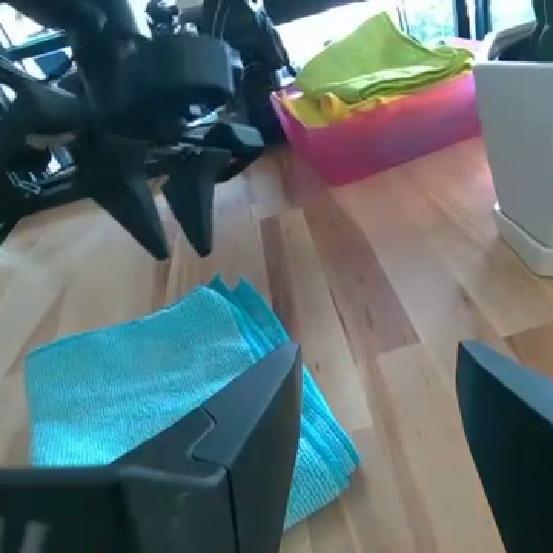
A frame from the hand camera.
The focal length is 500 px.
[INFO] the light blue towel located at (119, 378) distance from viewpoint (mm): 328
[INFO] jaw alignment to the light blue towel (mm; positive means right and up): (-155, -121)
